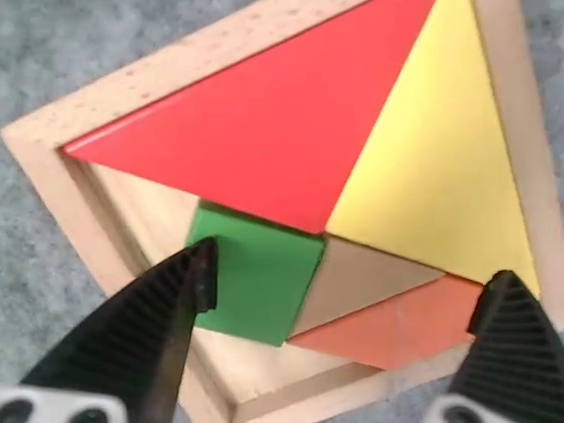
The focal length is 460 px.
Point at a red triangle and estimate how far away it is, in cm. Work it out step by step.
Position in the image: (263, 138)
Edges: (254, 56), (328, 215)
Apparent size = sqrt((328 - 254)^2 + (215 - 56)^2) = 175 px
True size: about 4.6 cm
Depth = focal length * true size / apparent size = 460 * 4.6 / 175 = 12.1 cm
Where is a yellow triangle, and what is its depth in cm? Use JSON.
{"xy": [429, 197], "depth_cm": 12.0}
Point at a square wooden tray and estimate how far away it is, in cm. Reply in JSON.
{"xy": [124, 222], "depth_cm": 12.6}
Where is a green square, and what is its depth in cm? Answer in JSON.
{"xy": [267, 260], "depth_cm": 12.6}
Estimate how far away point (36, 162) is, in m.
0.11
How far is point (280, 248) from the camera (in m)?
0.12
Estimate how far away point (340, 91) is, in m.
0.11
